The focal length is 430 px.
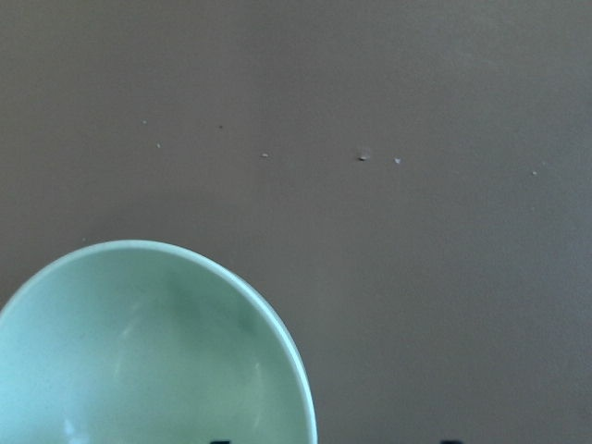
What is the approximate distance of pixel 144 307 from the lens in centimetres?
18.5

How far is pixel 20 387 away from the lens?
16.6 centimetres

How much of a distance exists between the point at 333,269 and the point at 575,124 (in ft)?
0.392

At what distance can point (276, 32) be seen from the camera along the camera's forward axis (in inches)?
8.03

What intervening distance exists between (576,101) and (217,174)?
0.527 ft

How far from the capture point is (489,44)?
0.613ft

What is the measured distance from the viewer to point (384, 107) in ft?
0.635

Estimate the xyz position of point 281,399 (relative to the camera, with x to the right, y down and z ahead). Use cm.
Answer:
(-0.7, 7.6, 18.2)

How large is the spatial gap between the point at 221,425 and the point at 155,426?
30mm

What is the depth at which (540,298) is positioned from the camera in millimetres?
179

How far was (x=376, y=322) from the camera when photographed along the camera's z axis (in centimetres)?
18.9

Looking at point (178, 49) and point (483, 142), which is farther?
point (178, 49)

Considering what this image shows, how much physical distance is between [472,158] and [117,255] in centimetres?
15.2

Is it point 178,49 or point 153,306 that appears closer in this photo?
point 153,306

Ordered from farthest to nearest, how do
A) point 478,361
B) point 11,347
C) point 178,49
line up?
point 178,49
point 478,361
point 11,347

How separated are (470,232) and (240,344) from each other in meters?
0.112

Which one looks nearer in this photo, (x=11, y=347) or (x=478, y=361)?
(x=11, y=347)

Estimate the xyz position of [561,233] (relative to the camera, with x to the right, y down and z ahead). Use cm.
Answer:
(11.1, 0.5, 17.8)

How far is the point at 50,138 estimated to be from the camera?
0.222m

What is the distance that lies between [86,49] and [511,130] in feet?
0.692

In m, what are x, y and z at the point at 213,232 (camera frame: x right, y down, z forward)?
(-0.040, 0.006, 0.204)

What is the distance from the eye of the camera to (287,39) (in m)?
0.203

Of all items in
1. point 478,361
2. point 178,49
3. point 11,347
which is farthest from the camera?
point 178,49
